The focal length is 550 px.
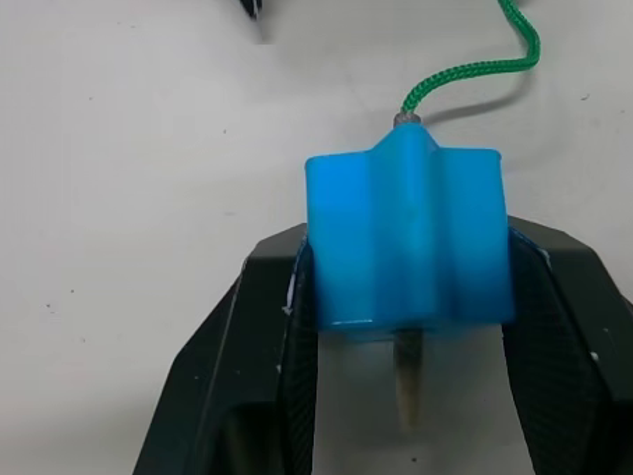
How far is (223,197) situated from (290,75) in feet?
0.098

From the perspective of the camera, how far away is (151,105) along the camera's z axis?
0.377ft

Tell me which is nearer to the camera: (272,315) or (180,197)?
(272,315)

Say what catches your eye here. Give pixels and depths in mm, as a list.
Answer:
- blue block (409, 238): 76 mm

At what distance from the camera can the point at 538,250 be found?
0.075 meters

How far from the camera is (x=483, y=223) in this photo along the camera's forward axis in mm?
81

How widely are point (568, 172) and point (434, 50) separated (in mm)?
38

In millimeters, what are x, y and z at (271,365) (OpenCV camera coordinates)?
(-5, 15, 64)

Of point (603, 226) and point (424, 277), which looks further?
point (603, 226)

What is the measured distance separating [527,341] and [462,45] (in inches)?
2.66

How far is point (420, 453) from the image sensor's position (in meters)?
0.090

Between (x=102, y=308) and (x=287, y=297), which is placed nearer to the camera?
(x=287, y=297)

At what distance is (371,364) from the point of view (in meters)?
0.096

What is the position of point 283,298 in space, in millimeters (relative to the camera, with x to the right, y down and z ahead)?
(-4, 8, 71)

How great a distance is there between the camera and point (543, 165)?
0.346ft

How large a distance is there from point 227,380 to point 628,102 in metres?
0.098

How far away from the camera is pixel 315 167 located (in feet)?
0.287

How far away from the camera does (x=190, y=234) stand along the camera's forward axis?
106mm
